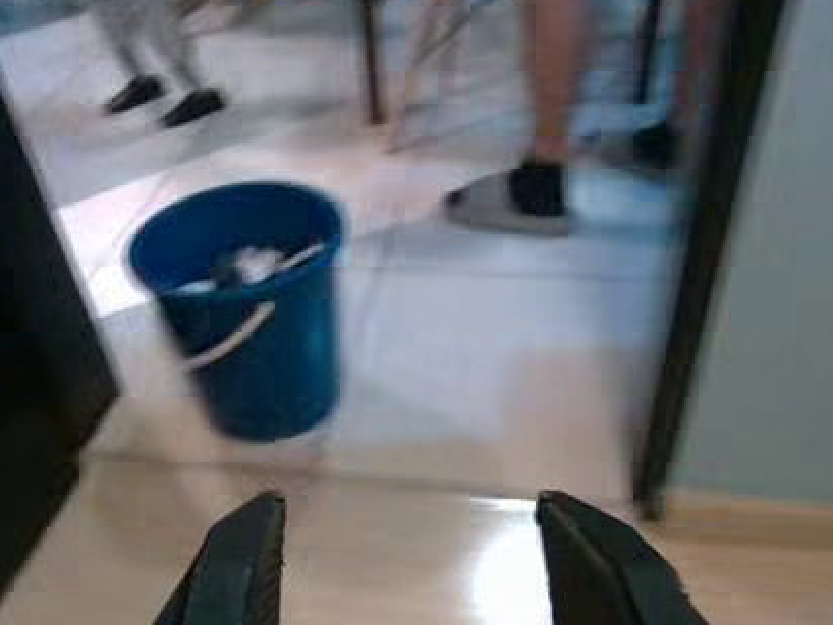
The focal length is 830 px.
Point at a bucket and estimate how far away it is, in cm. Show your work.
Position in the image: (243, 306)
Edges: (157, 312), (337, 312)
Apparent size = 337 - 157 = 180 px
True size: about 23.5 cm
Distance = focal length * true size / apparent size = 830 * 23.5 / 180 = 108.4 cm
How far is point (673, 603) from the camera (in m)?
0.082
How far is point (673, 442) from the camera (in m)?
0.924
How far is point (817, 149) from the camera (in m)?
0.649
